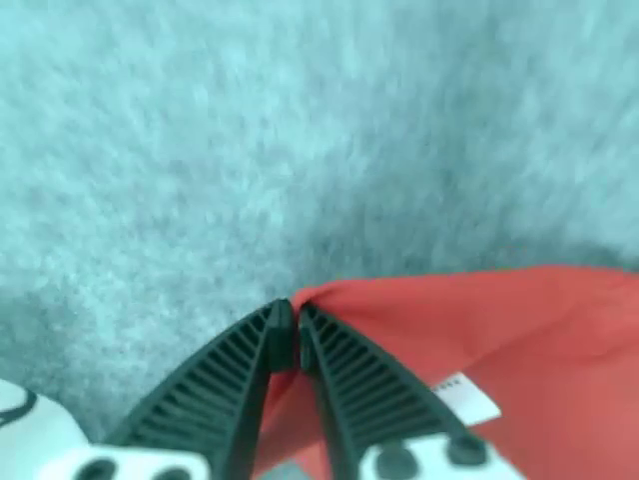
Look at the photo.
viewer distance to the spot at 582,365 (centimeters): 13.7
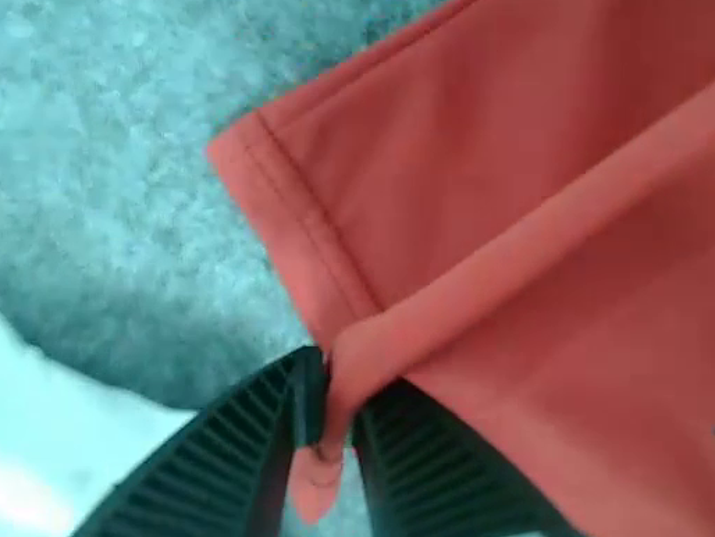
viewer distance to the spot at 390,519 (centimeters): 8.9
